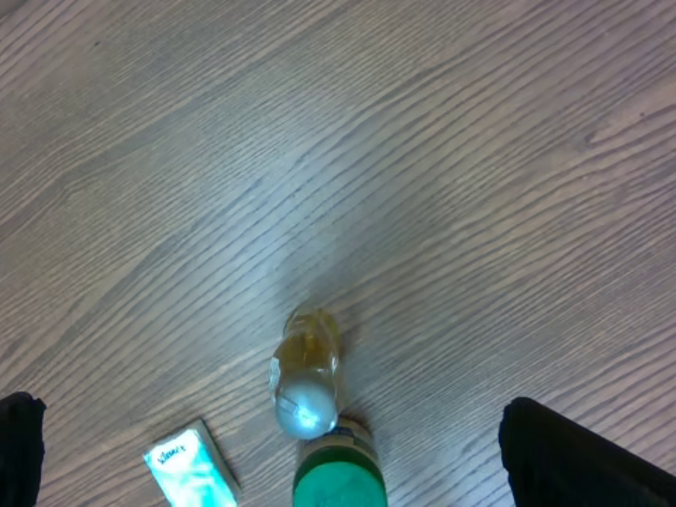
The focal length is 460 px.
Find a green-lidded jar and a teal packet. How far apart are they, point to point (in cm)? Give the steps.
Green-lidded jar: pixel (338, 480), depth ≈ 30.8 cm
Teal packet: pixel (185, 462), depth ≈ 37.7 cm
Gap in the image plane ≈ 12.0 cm
Depth gap = 37.7 - 30.8 = 6.9 cm
Distance = sqrt(gap in the image plane^2 + depth gap^2) = sqrt(12.0^2 + 6.9^2) = 13.8 cm
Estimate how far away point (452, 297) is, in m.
0.38
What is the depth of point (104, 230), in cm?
40.5
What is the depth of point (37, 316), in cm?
41.2
